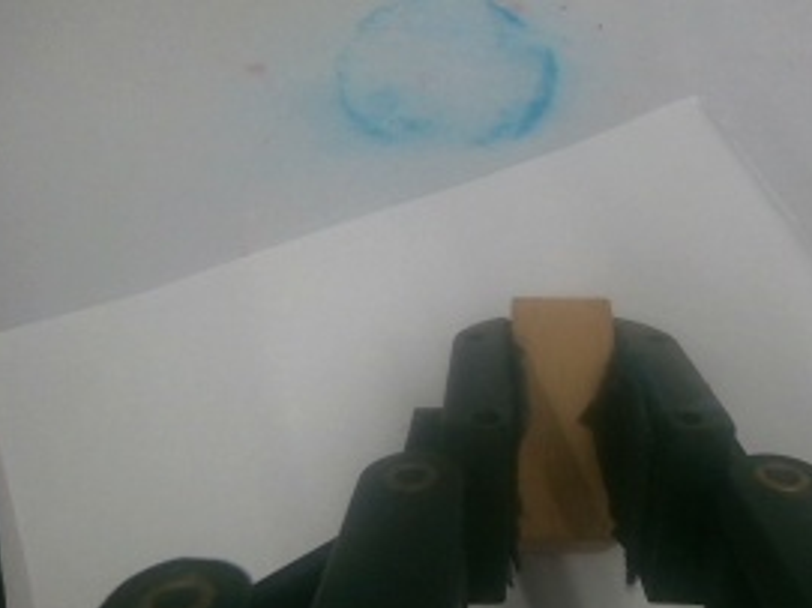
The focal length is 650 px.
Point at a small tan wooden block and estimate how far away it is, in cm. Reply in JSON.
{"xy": [561, 429], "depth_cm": 9.0}
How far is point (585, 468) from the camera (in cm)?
8.8
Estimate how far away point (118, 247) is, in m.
0.128
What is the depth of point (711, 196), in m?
0.130
